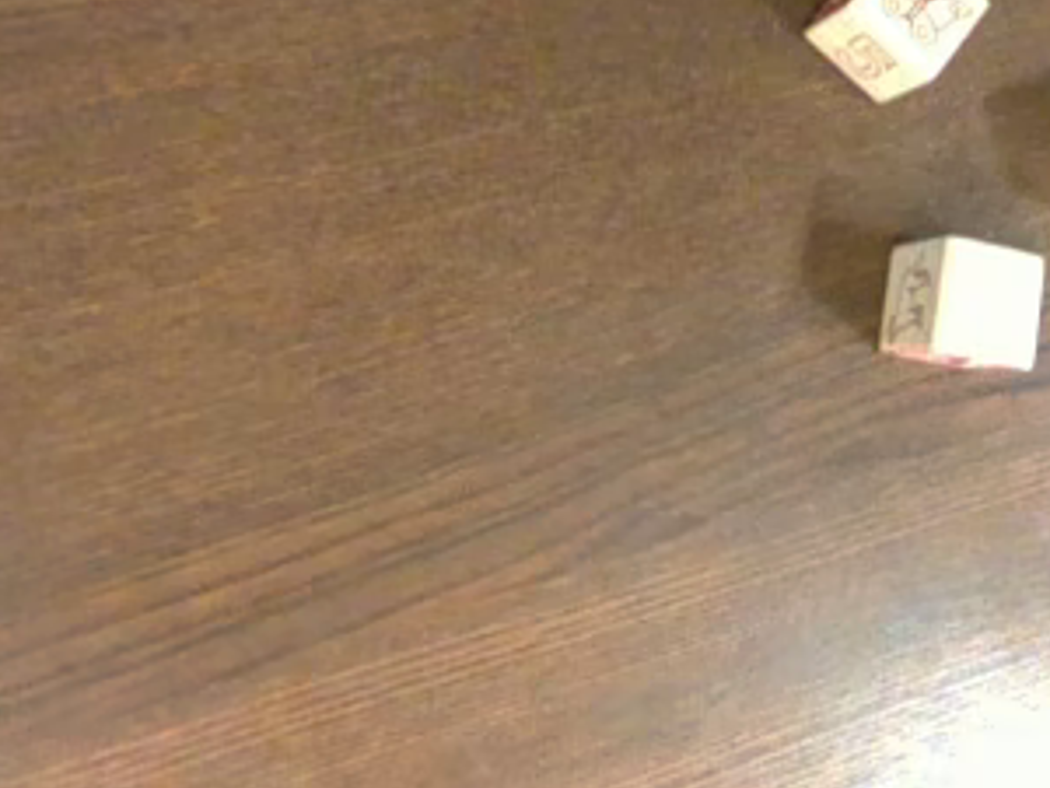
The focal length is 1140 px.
Operator: Let me know the depth of the beige block at (960, 281).
[A] 29.4 centimetres
[B] 46.7 centimetres
Robot: A
Operator: What does the beige block at (960, 281) measure across?
[A] 2.2 centimetres
[B] 1.2 centimetres
[C] 3.8 centimetres
[D] 6.7 centimetres
Robot: C
